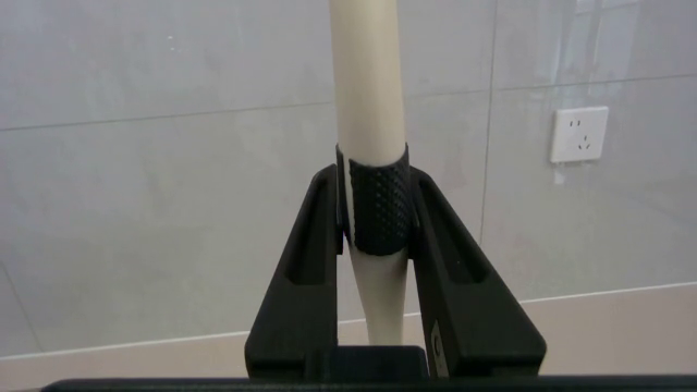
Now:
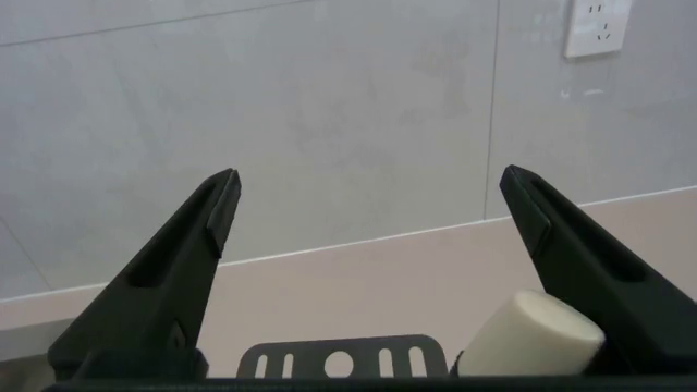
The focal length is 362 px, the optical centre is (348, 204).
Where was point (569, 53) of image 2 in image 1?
[553, 159]
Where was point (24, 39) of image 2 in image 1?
[65, 122]
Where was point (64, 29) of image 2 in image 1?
[101, 115]
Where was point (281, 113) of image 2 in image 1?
[287, 196]
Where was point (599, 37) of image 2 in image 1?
[580, 147]
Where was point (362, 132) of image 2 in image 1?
hidden
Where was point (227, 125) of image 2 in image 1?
[235, 204]
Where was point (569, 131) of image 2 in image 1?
[556, 225]
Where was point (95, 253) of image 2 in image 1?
[92, 316]
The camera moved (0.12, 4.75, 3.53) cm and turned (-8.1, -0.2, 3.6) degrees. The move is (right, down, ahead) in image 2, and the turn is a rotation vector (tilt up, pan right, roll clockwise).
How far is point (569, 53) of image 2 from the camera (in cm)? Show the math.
Same point in image 1: (553, 159)
Lens distortion: small
With the camera's turn undone = (553, 159) rotated by (8.1, 0.2, -3.6) degrees = (556, 92)
Disparity in y = 92 - 53 = 39 px
Pixels from centre = 92 - 204 = -112 px
Depth = (focal length · move down - pixels from centre · move ahead) / disparity = (362 · 4.75 - (-112) · 3.53) / 39 = (1719.5 - (-395.36)) / 39 = 2114.86 / 39 = 54.2 cm
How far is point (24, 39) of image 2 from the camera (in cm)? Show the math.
Same point in image 1: (65, 122)
Lens distortion: small
With the camera's turn undone = (65, 122) rotated by (8.1, 0.2, -3.6) degrees = (49, 85)
Disparity in y = 85 - 39 = 46 px
Pixels from centre = 85 - 204 = -119 px
Depth = (focal length · move down - pixels from centre · move ahead) / disparity = (362 · 4.75 - (-119) · 3.53) / 46 = (1719.5 - (-420.07)) / 46 = 2139.57 / 46 = 46.5 cm
